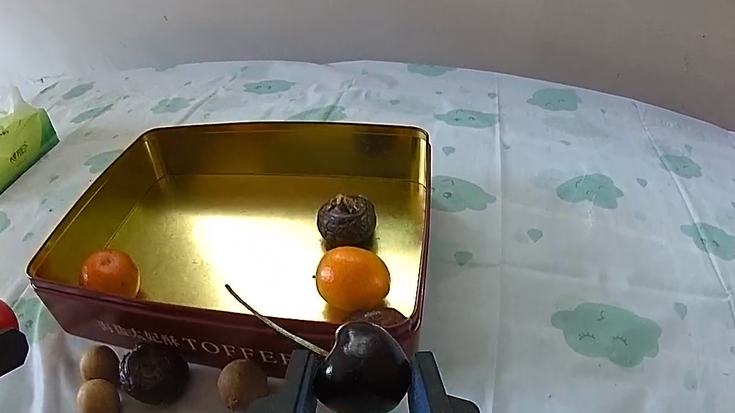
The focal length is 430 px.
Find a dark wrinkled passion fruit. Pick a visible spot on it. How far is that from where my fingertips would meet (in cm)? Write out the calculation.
Where the fingertips would meet: pixel (366, 373), depth ≈ 12.9 cm
Dark wrinkled passion fruit: pixel (346, 217), depth ≈ 26.4 cm
Forward = object depth - fingertip depth = 26.4 - 12.9 = 13.5 cm
Right of the fingertips ≈ -1.1 cm
Down from the fingertips ≈ -6.0 cm
Straight-line distance = √(forward² + right² + down²) = √(13.5² + (-1.1)² + (-6.0)²) = 14.8 cm
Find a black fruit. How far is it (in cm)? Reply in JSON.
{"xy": [362, 377], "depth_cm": 10.8}
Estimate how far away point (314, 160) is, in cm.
32.6
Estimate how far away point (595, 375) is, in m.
0.201
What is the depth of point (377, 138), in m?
0.303
